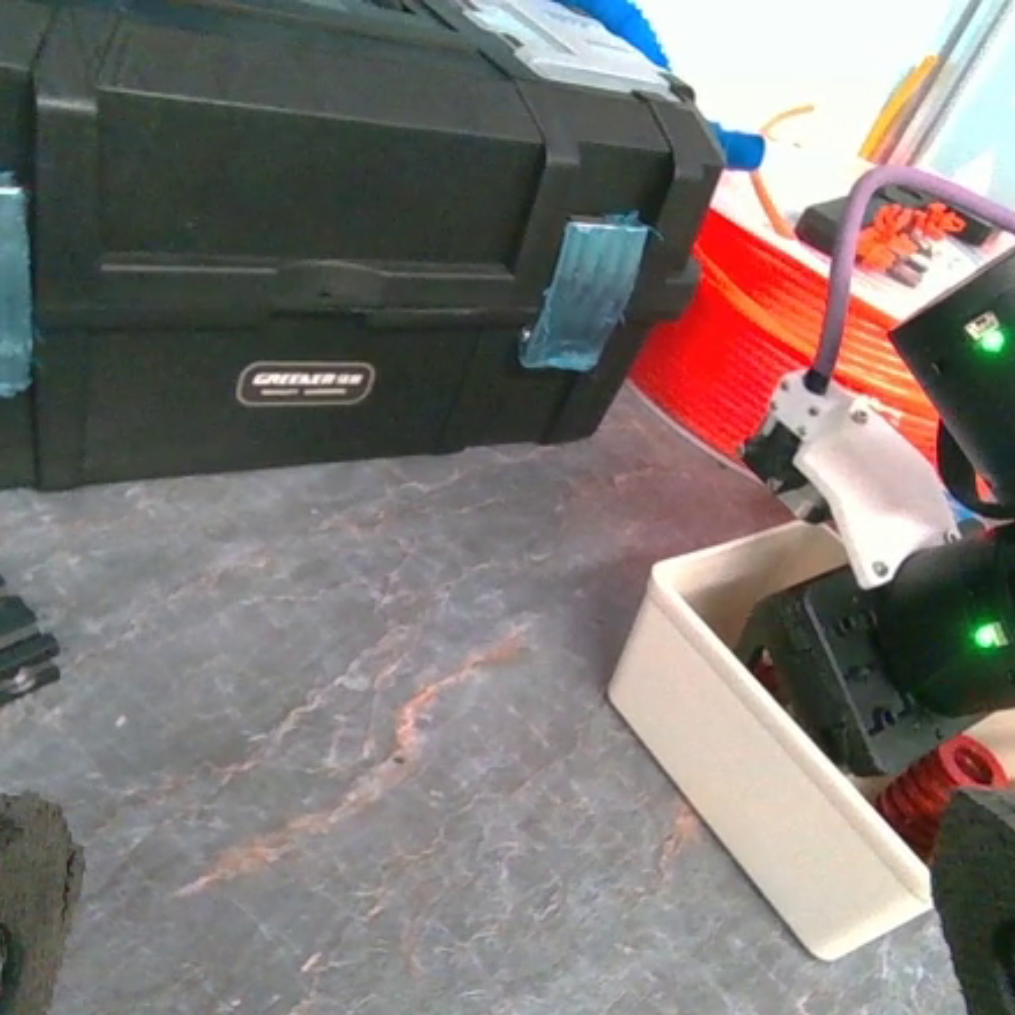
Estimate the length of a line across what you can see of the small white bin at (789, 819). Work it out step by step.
Physical size: about 15.0 cm
Edge pixels: (707, 550), (815, 954)
Apparent size = sqrt((815 - 707)^2 + (954 - 550)^2) = 418 px
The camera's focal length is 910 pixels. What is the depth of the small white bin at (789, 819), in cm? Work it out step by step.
Depth = focal length * physical size / apparent size = 910 * 15.0 / 418 = 32.7 cm
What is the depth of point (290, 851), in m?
0.290
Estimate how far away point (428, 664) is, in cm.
36.5
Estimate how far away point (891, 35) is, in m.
0.687
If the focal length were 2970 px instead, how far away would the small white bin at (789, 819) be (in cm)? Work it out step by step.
Depth = focal length * physical size / apparent size = 2970 * 15.0 / 418 = 106.6 cm
